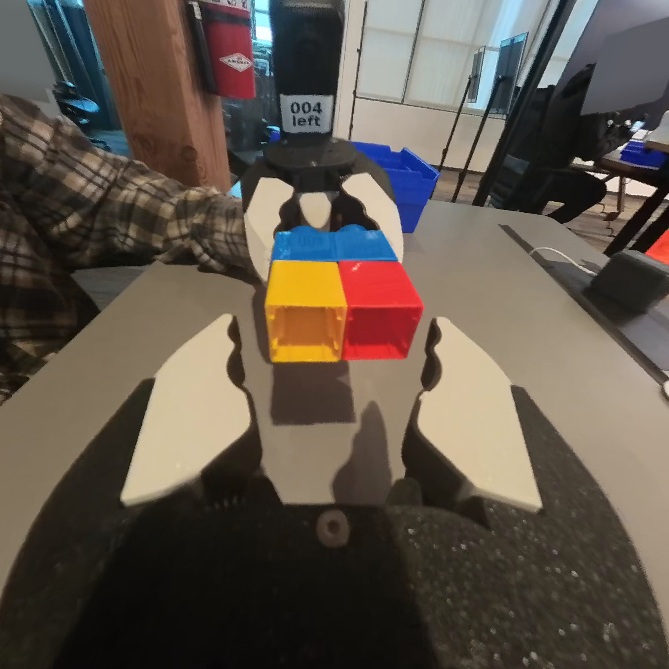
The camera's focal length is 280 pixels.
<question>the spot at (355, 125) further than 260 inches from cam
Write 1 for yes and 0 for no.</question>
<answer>0</answer>
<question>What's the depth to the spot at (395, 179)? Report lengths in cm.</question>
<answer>~44.4 centimetres.</answer>
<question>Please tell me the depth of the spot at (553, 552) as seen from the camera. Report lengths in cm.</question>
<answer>~5.0 centimetres.</answer>
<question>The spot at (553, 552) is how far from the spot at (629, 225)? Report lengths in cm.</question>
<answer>~286.2 centimetres.</answer>
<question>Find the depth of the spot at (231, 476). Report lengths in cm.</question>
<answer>~6.8 centimetres.</answer>
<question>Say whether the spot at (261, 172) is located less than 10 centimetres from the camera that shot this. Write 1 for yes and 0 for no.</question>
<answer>0</answer>
